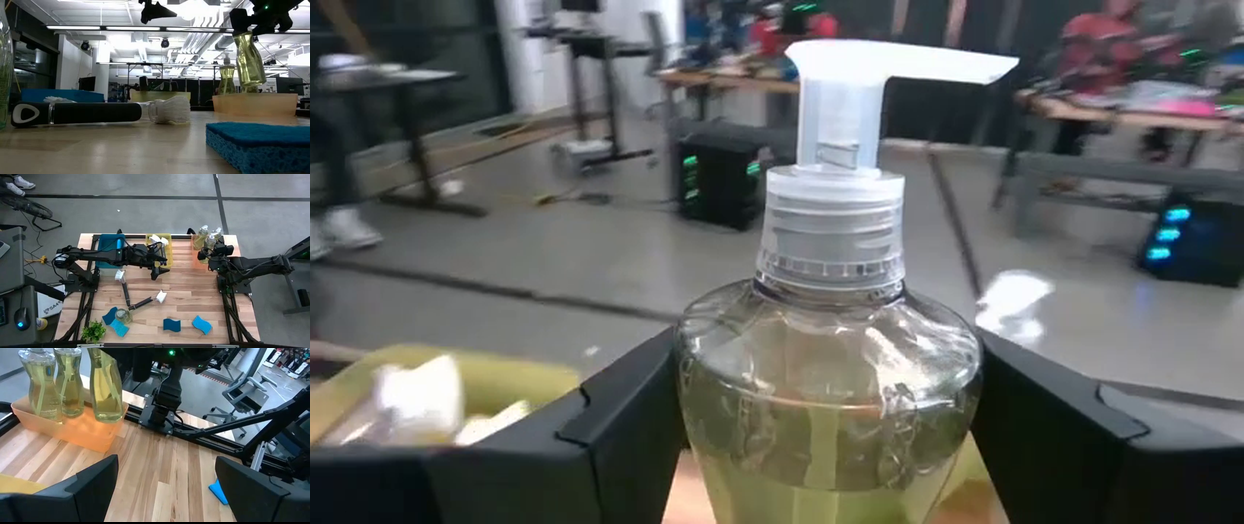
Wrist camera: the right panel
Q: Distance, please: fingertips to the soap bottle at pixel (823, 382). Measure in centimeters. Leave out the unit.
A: 3.0
